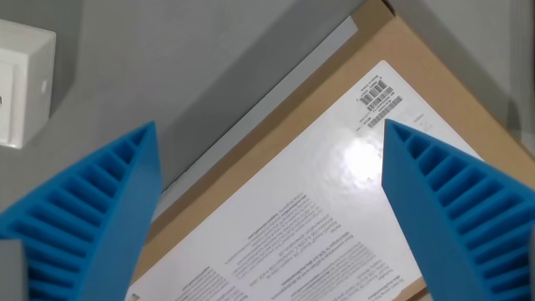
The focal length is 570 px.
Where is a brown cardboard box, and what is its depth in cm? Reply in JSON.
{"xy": [285, 230], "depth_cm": 34.6}
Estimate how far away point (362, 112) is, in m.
0.31
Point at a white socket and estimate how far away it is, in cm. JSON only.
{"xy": [6, 80], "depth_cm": 31.3}
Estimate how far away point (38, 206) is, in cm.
10.7
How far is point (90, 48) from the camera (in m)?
0.36
